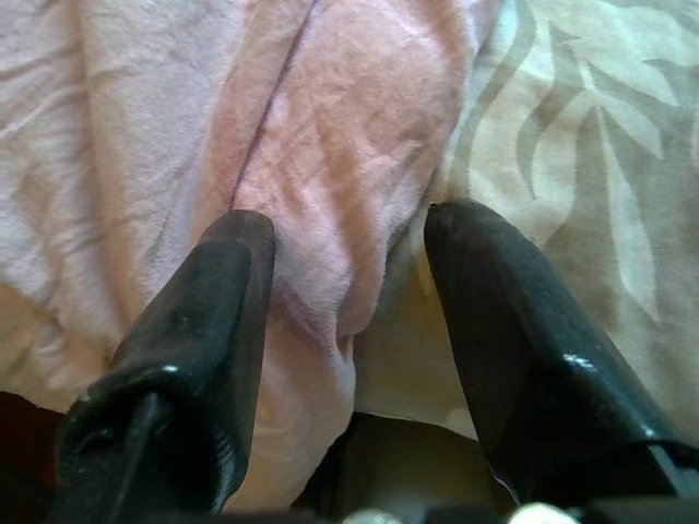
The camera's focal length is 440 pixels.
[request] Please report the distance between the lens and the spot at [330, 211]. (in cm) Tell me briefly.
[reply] Measured from the camera, the spot at [330, 211] is 10.0 centimetres away.
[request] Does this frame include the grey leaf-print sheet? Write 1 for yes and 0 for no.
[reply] 1
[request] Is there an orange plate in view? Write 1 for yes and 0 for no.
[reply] 0
